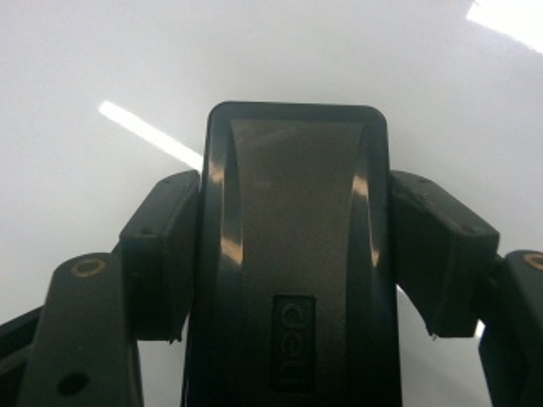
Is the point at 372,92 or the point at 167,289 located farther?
the point at 372,92

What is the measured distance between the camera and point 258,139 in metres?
0.090

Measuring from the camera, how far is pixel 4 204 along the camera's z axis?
0.130 metres

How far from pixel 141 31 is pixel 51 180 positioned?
7.1cm

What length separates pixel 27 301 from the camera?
0.122 metres

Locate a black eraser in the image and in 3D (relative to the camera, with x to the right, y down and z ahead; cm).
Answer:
[296, 204], at (0.6, 0.0, 8.5)

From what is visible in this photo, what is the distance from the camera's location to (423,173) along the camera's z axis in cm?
13.3

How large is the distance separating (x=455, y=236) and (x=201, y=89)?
0.355ft

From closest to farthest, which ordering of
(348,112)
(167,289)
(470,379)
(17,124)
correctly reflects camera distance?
1. (167,289)
2. (348,112)
3. (470,379)
4. (17,124)

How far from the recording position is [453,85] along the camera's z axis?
14.1 centimetres

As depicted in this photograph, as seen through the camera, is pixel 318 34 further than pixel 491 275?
Yes

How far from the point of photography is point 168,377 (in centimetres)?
10.9

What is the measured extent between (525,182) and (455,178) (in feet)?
0.082

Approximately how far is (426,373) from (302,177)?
0.081m

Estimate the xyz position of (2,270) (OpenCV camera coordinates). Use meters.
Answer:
(-0.092, 0.023, 0.124)

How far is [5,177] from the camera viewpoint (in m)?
0.133

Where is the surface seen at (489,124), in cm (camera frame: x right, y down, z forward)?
(8.1, -2.9, 13.8)

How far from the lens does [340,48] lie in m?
0.145
